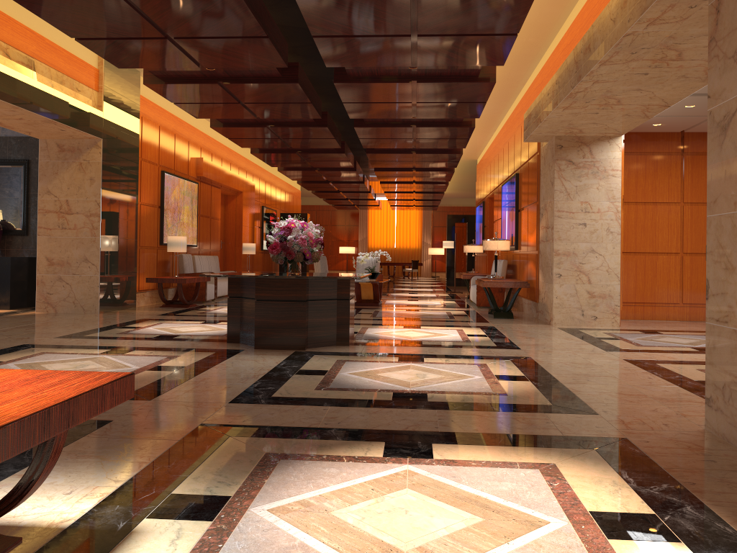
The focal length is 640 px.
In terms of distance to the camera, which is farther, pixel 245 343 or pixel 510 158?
pixel 510 158

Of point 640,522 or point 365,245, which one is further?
point 365,245

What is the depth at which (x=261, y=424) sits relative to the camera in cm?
353

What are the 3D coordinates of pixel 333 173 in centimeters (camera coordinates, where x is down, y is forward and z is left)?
(-216, 1772, 97)

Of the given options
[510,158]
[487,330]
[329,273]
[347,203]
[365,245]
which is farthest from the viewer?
[365,245]

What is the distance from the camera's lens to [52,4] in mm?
6026

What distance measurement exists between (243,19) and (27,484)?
5.33m

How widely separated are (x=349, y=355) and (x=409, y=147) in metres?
8.15

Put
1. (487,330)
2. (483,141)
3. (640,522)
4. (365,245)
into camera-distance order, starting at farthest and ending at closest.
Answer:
(365,245), (483,141), (487,330), (640,522)

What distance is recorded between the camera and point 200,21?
21.0ft

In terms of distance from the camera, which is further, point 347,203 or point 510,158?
point 347,203

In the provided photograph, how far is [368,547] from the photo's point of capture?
2.05 metres

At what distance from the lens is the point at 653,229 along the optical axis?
33.4 ft

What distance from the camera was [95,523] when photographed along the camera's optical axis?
2.20 meters

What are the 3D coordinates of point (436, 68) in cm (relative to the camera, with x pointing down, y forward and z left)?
(-234, 817, -87)

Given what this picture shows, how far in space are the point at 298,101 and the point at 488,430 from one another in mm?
7195

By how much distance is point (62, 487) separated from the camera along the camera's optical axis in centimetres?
253

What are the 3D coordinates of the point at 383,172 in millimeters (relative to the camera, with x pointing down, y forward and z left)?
(-2145, 17425, -423)

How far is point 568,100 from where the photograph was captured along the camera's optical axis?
717 cm

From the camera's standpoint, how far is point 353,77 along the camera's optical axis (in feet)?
28.2

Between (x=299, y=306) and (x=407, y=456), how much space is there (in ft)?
11.5

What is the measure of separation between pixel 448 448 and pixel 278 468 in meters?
0.85

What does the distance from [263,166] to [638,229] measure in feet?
44.3
